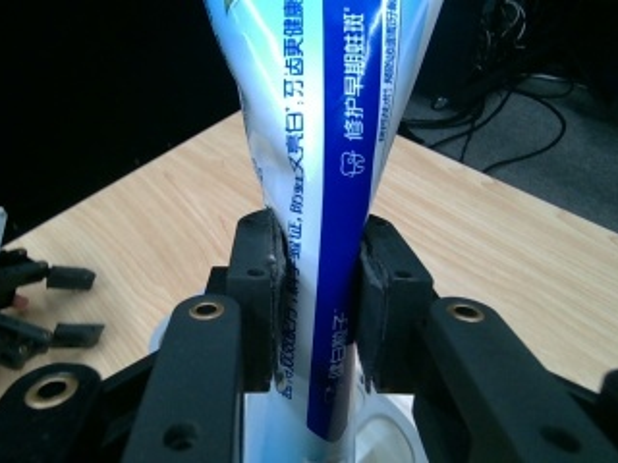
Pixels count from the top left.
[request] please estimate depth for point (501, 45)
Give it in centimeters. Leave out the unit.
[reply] 156.7
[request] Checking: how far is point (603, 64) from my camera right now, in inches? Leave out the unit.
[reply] 56.1
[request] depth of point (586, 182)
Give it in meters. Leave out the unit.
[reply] 1.344
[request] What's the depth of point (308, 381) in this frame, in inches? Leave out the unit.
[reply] 3.7
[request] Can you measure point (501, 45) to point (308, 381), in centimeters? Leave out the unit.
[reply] 177.5
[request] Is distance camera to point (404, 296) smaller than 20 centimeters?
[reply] yes
